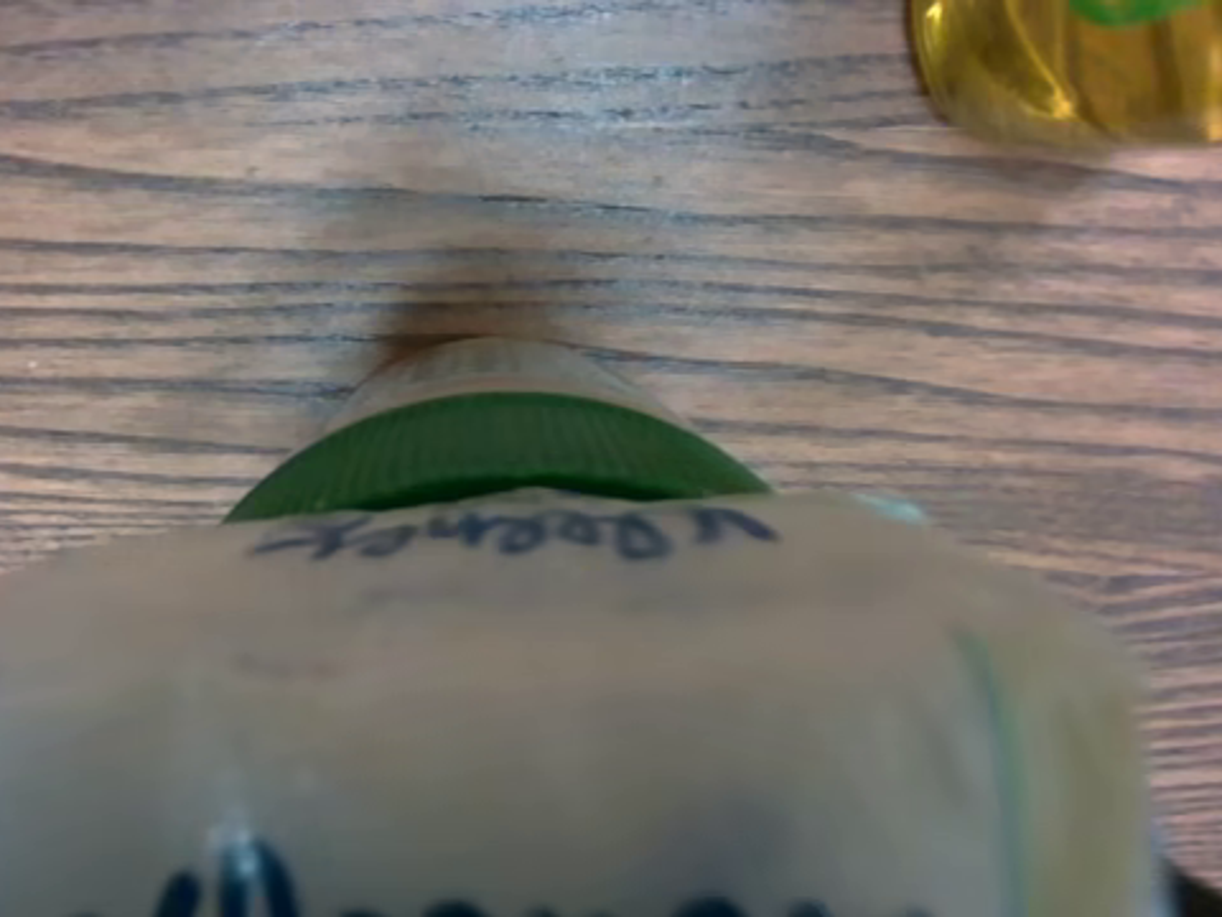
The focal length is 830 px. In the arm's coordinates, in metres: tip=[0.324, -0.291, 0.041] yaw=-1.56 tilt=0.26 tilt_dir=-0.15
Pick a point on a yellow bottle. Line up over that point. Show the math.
Yellow bottle: pixel (1050, 72)
Spot straight below the gripper: (484, 604)
Error right in the image: about 0.069 m
Error up in the image: about 0.079 m
Image right, in the arm's axes = (cos(yaw), sin(yaw)) = (cos(-1.56), sin(-1.56)) = (0.011, -1.000)
Image up, in the arm's axes = (-sin(yaw), cos(yaw)) = (1.000, 0.011)
Move = error right * image right + error up * image up = 0.069 * (0.011, -1.000) + 0.079 * (1.000, 0.011) = (0.080, -0.068) m
New position = tip + move = (0.324, -0.291) + (0.080, -0.068) = (0.404, -0.359) m
Length of the move = sqrt(0.080^2 + (-0.068)^2) = 0.105 m
Lined up before moving (within 0.02 m)? 0.105 >= 0.02, so no
